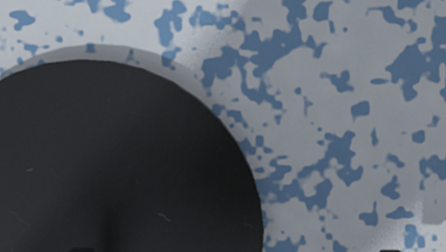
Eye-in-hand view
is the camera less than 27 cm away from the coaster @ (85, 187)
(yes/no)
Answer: Yes.
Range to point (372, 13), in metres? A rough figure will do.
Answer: Approximately 0.16 m.
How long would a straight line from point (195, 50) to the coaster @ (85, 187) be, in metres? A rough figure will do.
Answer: 0.05 m
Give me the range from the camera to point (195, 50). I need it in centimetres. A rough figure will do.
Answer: 17 cm from the camera.
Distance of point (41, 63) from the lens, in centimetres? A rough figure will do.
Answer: Maybe 17 cm.
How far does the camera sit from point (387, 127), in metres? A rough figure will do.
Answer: It's 0.17 m away.
